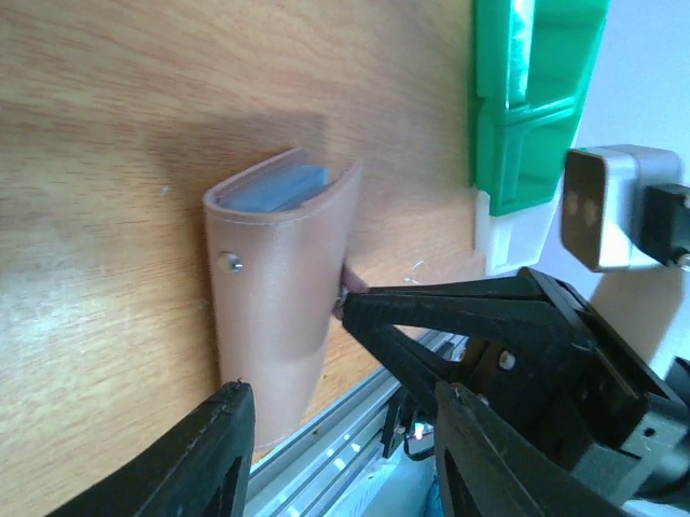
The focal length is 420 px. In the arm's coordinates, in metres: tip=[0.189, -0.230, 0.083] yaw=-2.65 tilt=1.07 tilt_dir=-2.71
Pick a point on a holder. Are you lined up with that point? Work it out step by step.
Holder: at (275, 291)
Where the gripper would land, going straight down: (131, 306)
Gap right in the image ≈ 0.026 m
Gap up in the image ≈ 0.002 m
Image right, in the arm's axes = (cos(yaw), sin(yaw)) = (cos(-2.65), sin(-2.65)) = (-0.882, -0.472)
Image up, in the arm's axes = (-sin(yaw), cos(yaw)) = (0.472, -0.882)
Move = gap right · image right + gap up · image up = 0.026 · (-0.882, -0.472) + 0.002 · (0.472, -0.882) = (-0.022, -0.014) m
Goal = tip + move = (0.189, -0.230) + (-0.022, -0.014) = (0.167, -0.244) m
Distance to move = √((-0.022)² + (-0.014)²) = 0.026 m
Lined up (within 0.02 m)? 0.026 ≥ 0.02, so no
